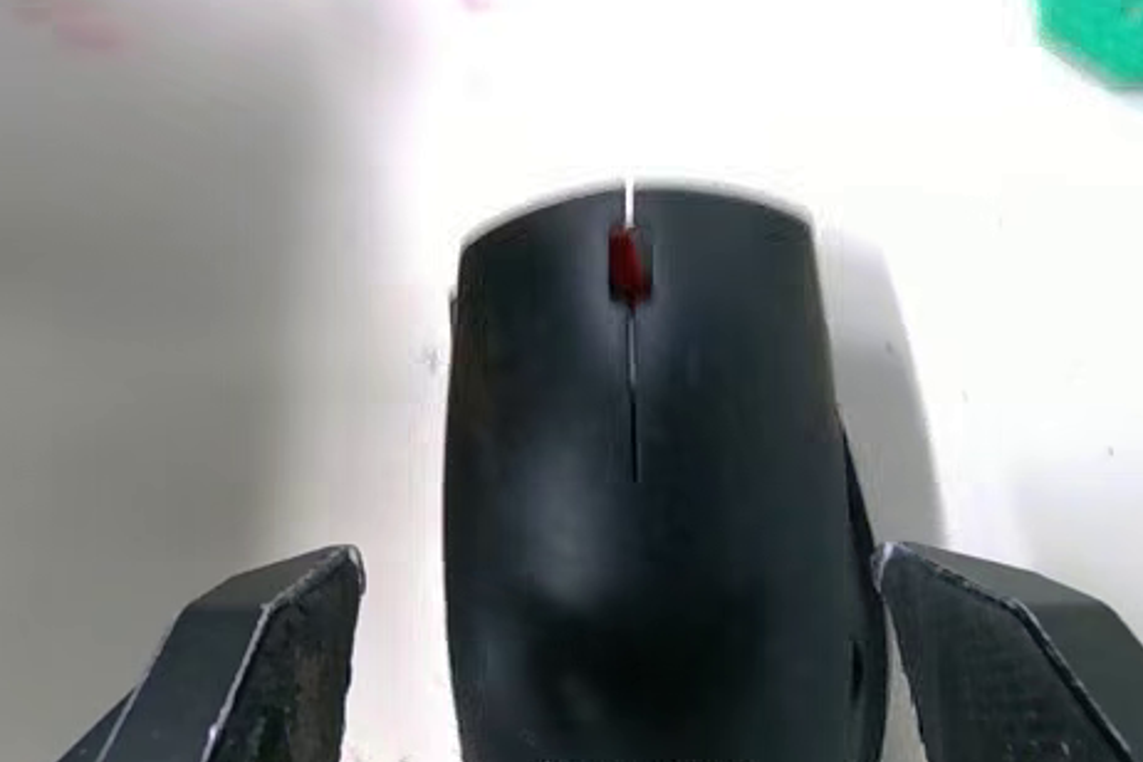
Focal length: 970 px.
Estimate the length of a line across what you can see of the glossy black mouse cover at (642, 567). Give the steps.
Real size ≈ 6.6 cm
Endpoints: (446, 593), (868, 538)
Size in the image = √((868 − 446)² + (593 − 538)²) = 426 px
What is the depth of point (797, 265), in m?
0.146
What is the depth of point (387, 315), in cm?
17.4
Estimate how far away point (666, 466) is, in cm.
12.6
